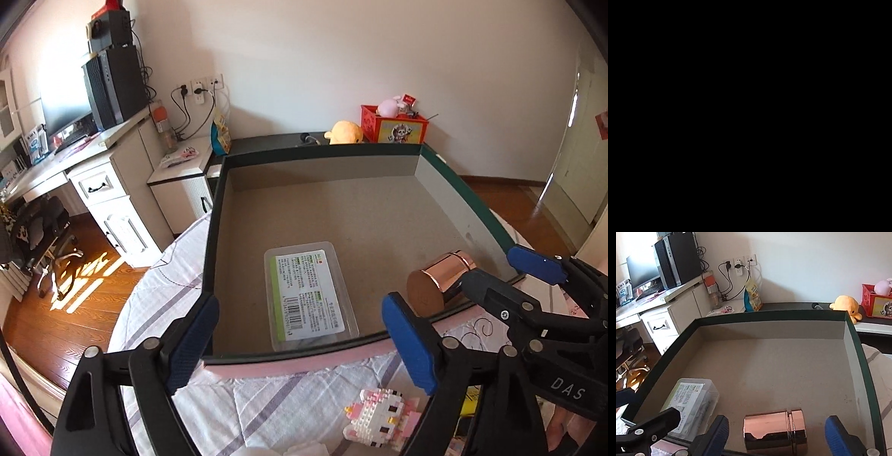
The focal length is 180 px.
**Question:** Am I right that the white desk at pixel (662, 311) is closer to the camera than the monitor at pixel (640, 273), or not? Return a boolean.
**Answer:** True

**Question:** How far away from the viewer does the plain white wall at pixel (837, 233) sit?
**Answer:** 35.7 in.

**Question:** Give me the range from the camera to pixel (864, 246).
**Answer:** 34.8 in.

**Question:** What distance is there between the monitor at pixel (640, 273) and the plain white wall at pixel (837, 233)?
**Answer:** 63.1 in.

**Question:** How far does pixel (636, 314) lie from the point of view of this shot?
**Answer:** 40.8 in.

**Question:** Is pixel (849, 402) more remote from the camera than pixel (714, 308)? Return a boolean.
**Answer:** False

**Question:** Work out which of pixel (715, 252) and pixel (805, 251) is closer to the camera.
**Answer:** Pixel (805, 251).

**Question:** From this vantage point, how far off is pixel (687, 295)?
**Answer:** 43.2 in.

